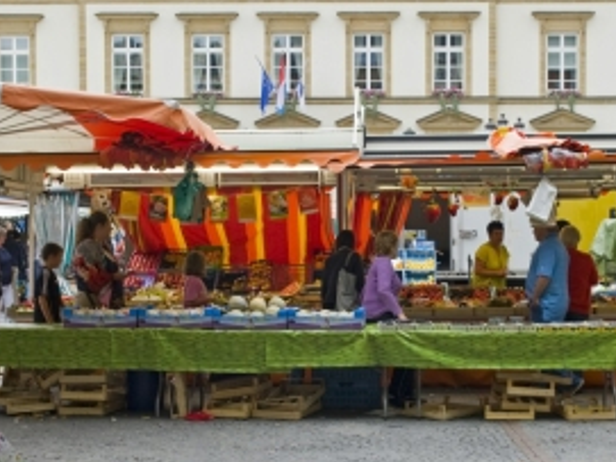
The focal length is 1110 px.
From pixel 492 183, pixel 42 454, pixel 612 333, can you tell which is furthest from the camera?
pixel 492 183

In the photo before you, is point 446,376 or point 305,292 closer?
point 446,376

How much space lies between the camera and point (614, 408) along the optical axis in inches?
377

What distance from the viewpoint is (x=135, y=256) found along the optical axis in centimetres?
1693

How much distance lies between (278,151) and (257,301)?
3.14 m

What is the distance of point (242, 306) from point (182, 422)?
122 centimetres

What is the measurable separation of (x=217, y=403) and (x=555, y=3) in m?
30.7

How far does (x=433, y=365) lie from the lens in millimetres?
9565

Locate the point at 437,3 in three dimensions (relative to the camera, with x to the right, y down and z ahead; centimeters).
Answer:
(440, -771, 3754)

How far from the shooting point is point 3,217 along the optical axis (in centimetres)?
2615

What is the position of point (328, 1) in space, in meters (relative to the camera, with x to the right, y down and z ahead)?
(0.71, -7.81, 37.80)

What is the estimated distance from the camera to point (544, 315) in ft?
34.3

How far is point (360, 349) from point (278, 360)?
2.34 ft

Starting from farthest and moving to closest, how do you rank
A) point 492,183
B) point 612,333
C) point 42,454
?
point 492,183
point 612,333
point 42,454

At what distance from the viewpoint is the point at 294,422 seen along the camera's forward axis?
948 centimetres

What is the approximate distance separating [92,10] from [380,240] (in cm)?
2948

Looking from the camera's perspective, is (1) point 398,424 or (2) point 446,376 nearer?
(1) point 398,424

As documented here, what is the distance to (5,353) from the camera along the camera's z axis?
980 centimetres

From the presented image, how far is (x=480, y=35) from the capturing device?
37499mm

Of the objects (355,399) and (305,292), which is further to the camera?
(305,292)

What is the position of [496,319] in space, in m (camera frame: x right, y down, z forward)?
(2.01, 0.94, 11.71)

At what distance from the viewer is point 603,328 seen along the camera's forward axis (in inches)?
380

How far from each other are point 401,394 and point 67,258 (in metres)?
8.92
